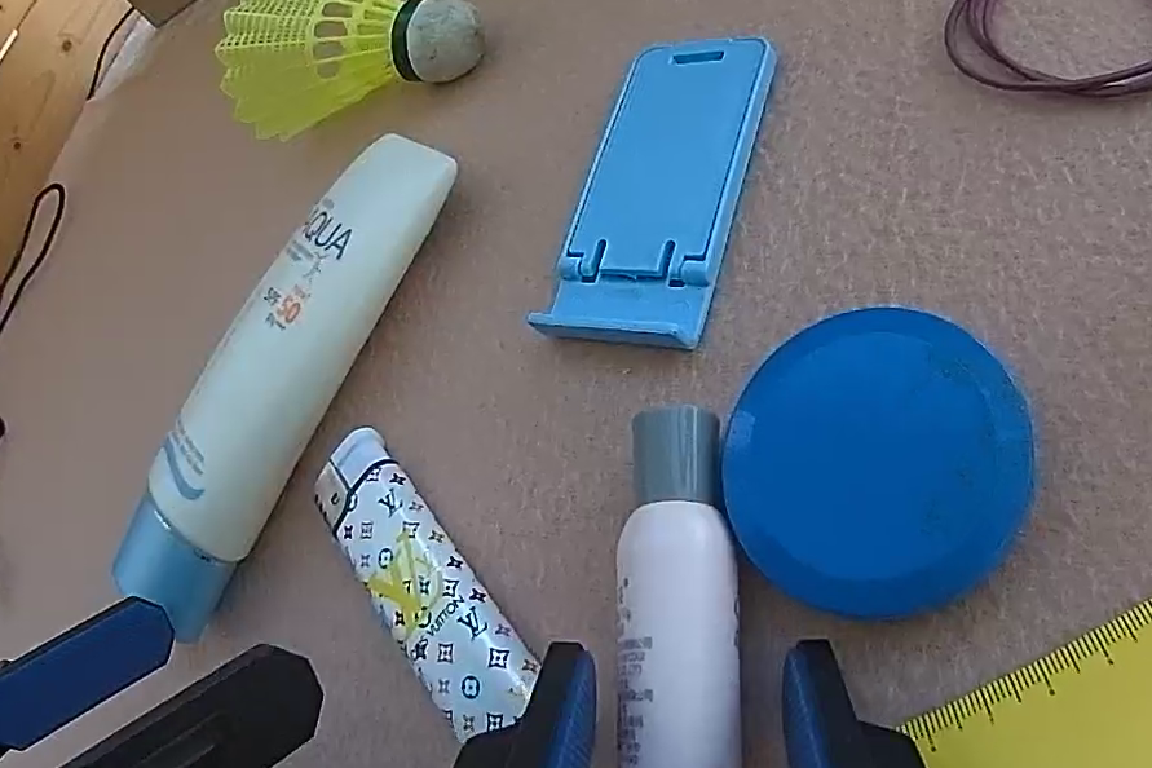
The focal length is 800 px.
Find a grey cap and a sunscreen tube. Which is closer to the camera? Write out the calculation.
Grey cap: pixel (676, 455), depth ≈ 13.1 cm
Sunscreen tube: pixel (290, 338), depth ≈ 17.3 cm
Depths: 13.1 < 17.3
Answer: grey cap
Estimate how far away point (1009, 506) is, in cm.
10.9
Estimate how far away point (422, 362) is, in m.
0.18
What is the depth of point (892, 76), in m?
0.15
